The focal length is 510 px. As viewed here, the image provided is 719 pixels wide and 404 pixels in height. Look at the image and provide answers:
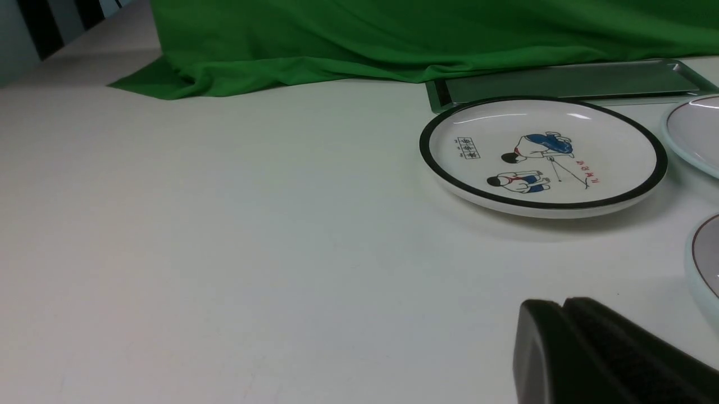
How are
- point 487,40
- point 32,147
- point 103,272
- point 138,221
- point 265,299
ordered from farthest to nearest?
point 487,40 → point 32,147 → point 138,221 → point 103,272 → point 265,299

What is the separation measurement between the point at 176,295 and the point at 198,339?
4.5 cm

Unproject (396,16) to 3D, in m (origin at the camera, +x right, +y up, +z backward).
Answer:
(0.041, 0.221, -0.586)

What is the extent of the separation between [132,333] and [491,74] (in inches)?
18.47

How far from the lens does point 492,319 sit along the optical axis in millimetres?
295

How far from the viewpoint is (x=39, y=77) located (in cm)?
69.5

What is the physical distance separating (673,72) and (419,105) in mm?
289

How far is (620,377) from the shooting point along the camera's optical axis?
0.088 metres

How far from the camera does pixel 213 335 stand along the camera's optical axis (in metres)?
0.300

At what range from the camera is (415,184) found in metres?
0.419

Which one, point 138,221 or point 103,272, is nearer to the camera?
point 103,272

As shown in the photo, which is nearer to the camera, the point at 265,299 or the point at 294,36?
the point at 265,299

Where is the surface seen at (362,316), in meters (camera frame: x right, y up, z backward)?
(0.001, -0.065, -0.304)

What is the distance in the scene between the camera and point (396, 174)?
434 mm

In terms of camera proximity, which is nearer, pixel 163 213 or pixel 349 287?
pixel 349 287

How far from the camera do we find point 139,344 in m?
0.298

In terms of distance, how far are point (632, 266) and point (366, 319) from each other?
173mm

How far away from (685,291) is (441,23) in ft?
1.315

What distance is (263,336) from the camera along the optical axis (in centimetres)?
29.6

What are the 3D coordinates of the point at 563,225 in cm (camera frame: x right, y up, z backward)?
(14.4, -1.2, -36.2)

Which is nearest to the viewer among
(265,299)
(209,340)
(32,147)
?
(209,340)

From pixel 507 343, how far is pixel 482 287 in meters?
0.044

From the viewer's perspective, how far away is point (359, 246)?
14.09 inches
